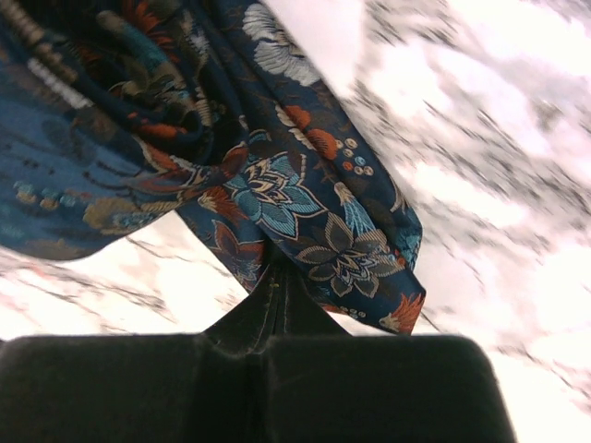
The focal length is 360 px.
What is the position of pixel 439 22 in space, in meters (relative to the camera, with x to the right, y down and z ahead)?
(0.037, -0.053, 0.094)

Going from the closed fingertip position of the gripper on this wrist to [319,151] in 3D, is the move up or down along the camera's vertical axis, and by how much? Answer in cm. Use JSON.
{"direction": "up", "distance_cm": 4.2}

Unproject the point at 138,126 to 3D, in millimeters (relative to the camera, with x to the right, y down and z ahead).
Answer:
(-36, -22, 82)

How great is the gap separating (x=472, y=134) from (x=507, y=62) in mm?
21

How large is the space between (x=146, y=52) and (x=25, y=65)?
0.028 metres

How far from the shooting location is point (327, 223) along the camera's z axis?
11.5 centimetres

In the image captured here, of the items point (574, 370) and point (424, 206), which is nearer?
point (424, 206)

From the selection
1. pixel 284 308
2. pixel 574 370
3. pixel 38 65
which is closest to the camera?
pixel 38 65

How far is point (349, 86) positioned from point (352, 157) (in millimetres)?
21

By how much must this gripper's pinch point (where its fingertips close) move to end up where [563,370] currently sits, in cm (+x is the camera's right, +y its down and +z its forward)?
(12.1, 4.4, 0.5)

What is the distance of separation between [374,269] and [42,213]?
0.304 feet

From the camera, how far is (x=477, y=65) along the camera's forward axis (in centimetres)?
9.7

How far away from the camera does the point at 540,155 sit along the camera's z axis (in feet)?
0.352

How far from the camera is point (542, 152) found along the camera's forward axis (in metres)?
0.107

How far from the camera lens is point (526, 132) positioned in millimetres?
104

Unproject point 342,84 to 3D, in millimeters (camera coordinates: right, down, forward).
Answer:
(13, -41, 107)

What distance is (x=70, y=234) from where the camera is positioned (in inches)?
3.41

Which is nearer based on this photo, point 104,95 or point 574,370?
point 104,95

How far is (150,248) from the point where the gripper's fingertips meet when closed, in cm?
6.2

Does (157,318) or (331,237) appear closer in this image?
(331,237)

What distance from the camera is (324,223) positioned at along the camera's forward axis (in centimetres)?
11.5

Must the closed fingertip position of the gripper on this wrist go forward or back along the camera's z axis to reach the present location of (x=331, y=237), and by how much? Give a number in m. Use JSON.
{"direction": "back", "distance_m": 0.032}

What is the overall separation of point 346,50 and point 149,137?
59mm

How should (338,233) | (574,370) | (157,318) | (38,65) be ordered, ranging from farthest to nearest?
(157,318) → (574,370) → (338,233) → (38,65)

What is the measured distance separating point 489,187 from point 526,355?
0.282ft

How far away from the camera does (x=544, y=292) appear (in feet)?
0.439

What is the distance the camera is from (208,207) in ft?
0.398
